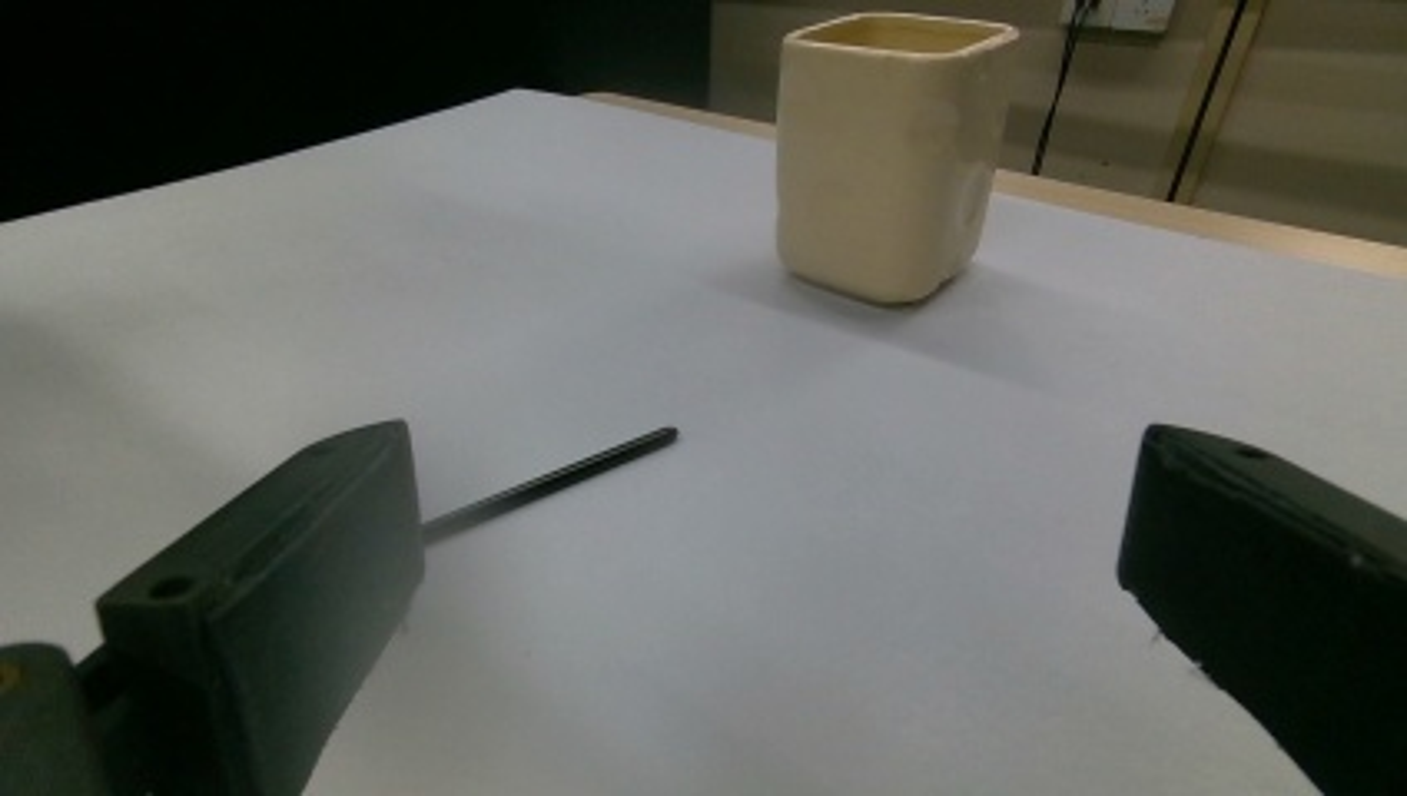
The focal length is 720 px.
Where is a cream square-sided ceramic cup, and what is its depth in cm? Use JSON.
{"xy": [890, 91], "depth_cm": 27.5}
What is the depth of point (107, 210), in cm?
46.8
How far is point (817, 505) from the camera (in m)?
0.233
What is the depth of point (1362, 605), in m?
0.062
